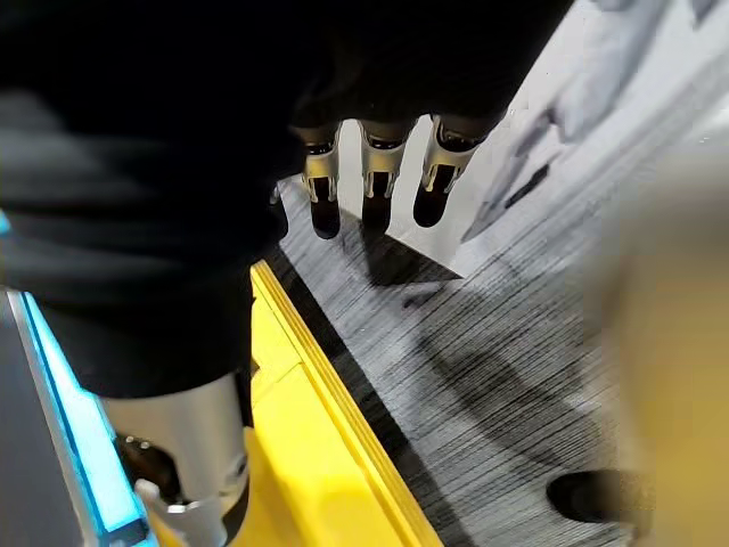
Q: What's the spatial distance between the spot at <576, 340> and the spot at <400, 451>? I need it in mm. Format: JSON
A: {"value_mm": 354}
Q: Give me the depth of the spot at <116, 270>. I need it in mm. Format: JSON
A: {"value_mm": 48}
Q: Is the distance from the camera to the grey floor at <513, 342> greater than the distance to the spot at <590, 56>? Format: JSON
A: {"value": true}
Q: How far off is the spot at <576, 340> from whoever took this picture? I need it in mm. Format: JSON
A: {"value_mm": 505}
Q: The spot at <400, 451> and the spot at <185, 377>: which of them is farther from the lens? Format: JSON
A: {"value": "spot at <400, 451>"}
Q: what depth is the spot at <574, 476> at
I need it in mm. Format: JSON
A: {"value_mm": 500}
Q: Please tell me the depth of the spot at <613, 66> as seen from the camera. I need it in mm. Format: JSON
A: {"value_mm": 265}
